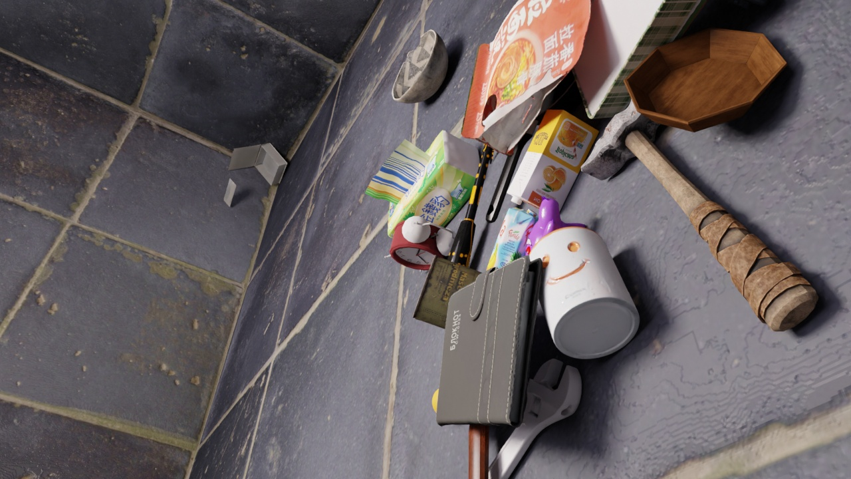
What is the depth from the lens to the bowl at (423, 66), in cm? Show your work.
Opposite edges: (436, 32), (398, 102)
Real span across the view: about 18.2 cm
Apparent span = sqrt((436 - 398)^2 + (102 - 32)^2) = 80 px
Focal length: about 610 px
Distance from the camera = focal length * real span / apparent span = 610 * 18.2 / 80 = 138.8 cm
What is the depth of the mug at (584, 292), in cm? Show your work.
Opposite edges: (550, 231), (609, 355)
Real span across the view: about 13.2 cm
Apparent span = sqrt((609 - 550)^2 + (355 - 231)^2) = 137 px
Distance from the camera = focal length * real span / apparent span = 610 * 13.2 / 137 = 58.8 cm
